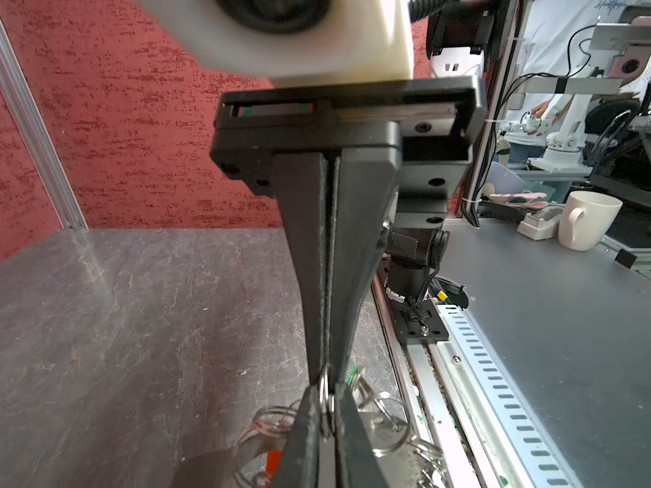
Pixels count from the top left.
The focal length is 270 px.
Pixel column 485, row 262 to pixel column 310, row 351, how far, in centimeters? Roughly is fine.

They're about 55 cm apart.

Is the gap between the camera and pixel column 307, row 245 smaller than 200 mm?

yep

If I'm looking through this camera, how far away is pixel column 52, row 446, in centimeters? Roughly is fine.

The depth is 27 cm.

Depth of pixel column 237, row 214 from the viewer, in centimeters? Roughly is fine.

It's about 73 cm away.

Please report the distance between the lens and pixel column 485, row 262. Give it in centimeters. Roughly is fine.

55 cm.

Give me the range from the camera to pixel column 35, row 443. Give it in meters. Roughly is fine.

Depth: 0.27 m.

